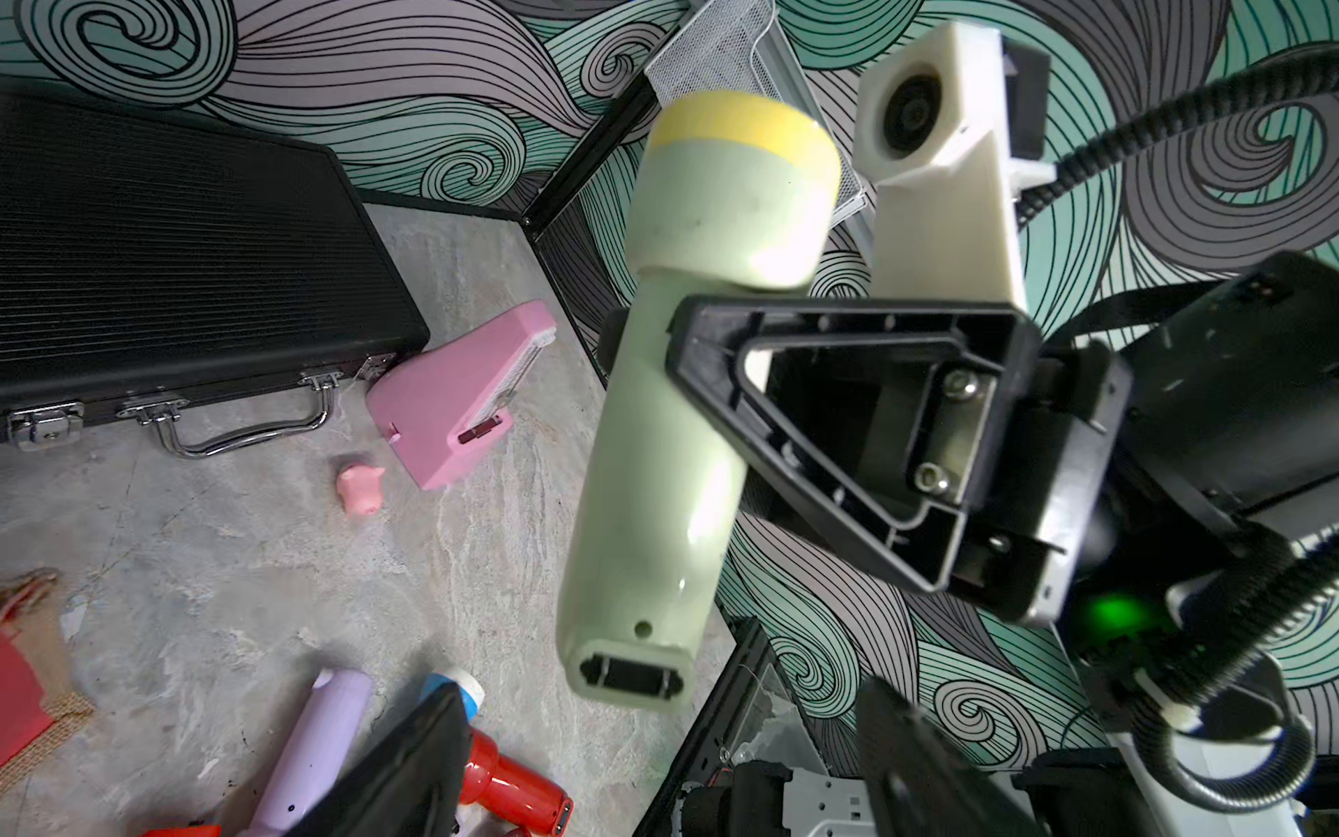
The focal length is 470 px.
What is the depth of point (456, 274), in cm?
60.0
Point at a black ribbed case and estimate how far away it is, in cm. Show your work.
Location: (182, 276)
Opposite edges: (215, 125), (215, 454)
Size in pixels = 454 - 125 = 329 px
True size: about 25.4 cm
Distance from the camera = focal length * true size / size in pixels = 470 * 25.4 / 329 = 36.3 cm
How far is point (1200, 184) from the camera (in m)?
0.433
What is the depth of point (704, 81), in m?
0.545
